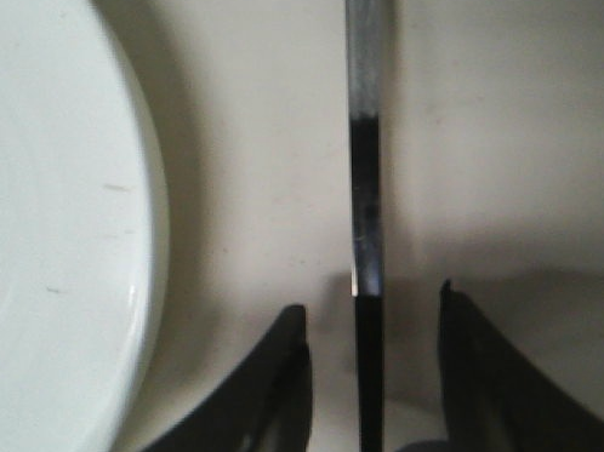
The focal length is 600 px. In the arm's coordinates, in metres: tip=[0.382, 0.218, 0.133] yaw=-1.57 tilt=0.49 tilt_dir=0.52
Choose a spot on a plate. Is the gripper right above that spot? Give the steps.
Plate: at (53, 209)
Spot straight below the gripper: (395, 332)
Error right in the image ≈ -0.084 m
Error up in the image ≈ 0.029 m
Image right, in the arm's axes = (cos(yaw), sin(yaw)) = (cos(-1.57), sin(-1.57)) = (0.001, -1.000)
Image up, in the arm's axes = (-sin(yaw), cos(yaw)) = (1.000, 0.001)
Move = error right · image right + error up · image up = -0.084 · (0.001, -1.000) + 0.029 · (1.000, 0.001) = (0.029, 0.084) m
New position = tip + move = (0.382, 0.218) + (0.029, 0.084) = (0.411, 0.302) m
Length of the move = √(0.029² + 0.084²) = 0.089 m
Lined up (within 0.02 m)? 0.089 ≥ 0.02, so no
